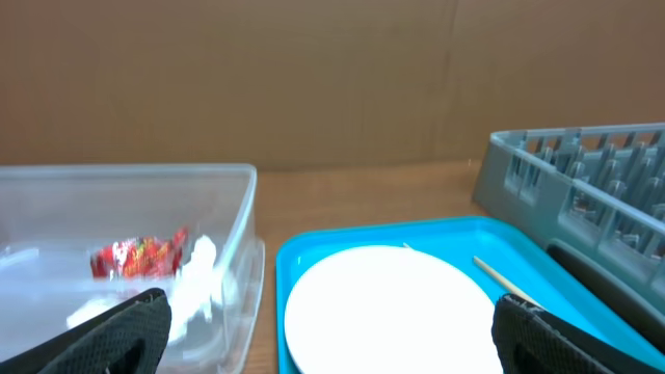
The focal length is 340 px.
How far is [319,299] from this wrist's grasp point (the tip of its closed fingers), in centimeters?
23.8

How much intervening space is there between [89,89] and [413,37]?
519 mm

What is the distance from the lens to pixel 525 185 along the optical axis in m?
0.432

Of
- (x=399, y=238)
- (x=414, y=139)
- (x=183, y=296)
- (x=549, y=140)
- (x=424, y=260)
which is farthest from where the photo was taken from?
(x=414, y=139)

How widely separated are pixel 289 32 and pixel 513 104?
1.418 feet

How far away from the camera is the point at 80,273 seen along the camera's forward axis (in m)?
0.361

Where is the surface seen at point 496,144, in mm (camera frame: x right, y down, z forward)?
(232, -62, 479)

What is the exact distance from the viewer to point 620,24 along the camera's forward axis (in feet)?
1.959

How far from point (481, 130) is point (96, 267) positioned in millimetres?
633

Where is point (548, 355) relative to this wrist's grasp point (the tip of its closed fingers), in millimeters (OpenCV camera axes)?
(48, 3, -23)

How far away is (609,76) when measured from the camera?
640mm

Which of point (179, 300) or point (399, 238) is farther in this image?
point (399, 238)

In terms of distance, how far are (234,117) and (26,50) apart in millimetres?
300

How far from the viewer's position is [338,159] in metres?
0.629

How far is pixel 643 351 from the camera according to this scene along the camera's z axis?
0.278 metres

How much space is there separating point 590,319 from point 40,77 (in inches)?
30.12

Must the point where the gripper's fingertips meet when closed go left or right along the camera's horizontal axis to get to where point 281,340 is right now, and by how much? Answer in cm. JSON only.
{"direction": "left", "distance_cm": 4.3}

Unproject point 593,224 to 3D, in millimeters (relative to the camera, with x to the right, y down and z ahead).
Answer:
(269, 38, 345)

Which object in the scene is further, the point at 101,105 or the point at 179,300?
the point at 101,105

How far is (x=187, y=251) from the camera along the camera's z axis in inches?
14.60

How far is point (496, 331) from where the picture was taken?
0.310ft

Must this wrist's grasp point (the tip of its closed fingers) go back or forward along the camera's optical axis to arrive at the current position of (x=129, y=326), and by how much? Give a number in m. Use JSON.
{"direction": "back", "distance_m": 0.019}

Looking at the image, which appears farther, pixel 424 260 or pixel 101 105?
pixel 101 105

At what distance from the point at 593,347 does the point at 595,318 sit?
32.9 centimetres

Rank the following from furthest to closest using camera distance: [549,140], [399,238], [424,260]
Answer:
1. [549,140]
2. [399,238]
3. [424,260]

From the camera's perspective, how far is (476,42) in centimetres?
57.0

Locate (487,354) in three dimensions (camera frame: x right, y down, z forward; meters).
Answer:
(0.125, 0.135, 0.271)
